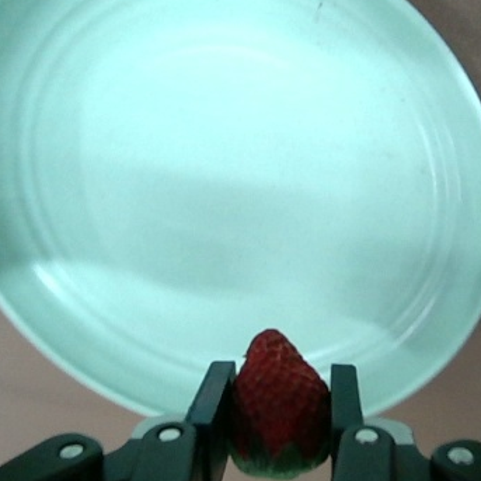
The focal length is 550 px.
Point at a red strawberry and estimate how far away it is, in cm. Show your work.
Pixel: (281, 403)
Edge pixels: (277, 331), (277, 478)
Apparent span = 478 − 331 = 147 px
Actual span ≈ 3.8 cm
Depth = focal length × actual span / apparent span = 550 × 3.8 / 147 = 14.2 cm
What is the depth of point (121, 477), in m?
0.109
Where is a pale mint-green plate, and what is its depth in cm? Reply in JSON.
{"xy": [143, 146], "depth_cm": 20.3}
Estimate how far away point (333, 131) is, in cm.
19.0
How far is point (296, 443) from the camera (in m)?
0.136
